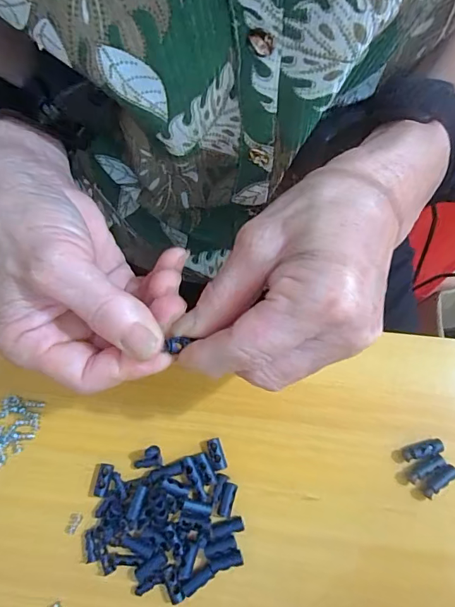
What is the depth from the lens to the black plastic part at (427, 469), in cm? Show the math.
Edges: (407, 479), (441, 456)
Physical span across the line of sight: about 2.4 cm
Span in the image = sqrt((441 - 407)^2 + (479 - 456)^2) = 41 px
Focal length: about 420 px
Depth = focal length * physical span / span in the image = 420 * 2.4 / 41 = 24.6 cm
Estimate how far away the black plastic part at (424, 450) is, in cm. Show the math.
Edges: (400, 456), (443, 443)
Physical span across the line of sight: about 2.6 cm
Span in the image = sqrt((443 - 400)^2 + (456 - 443)^2) = 45 px
Depth = focal length * physical span / span in the image = 420 * 2.6 / 45 = 24.3 cm
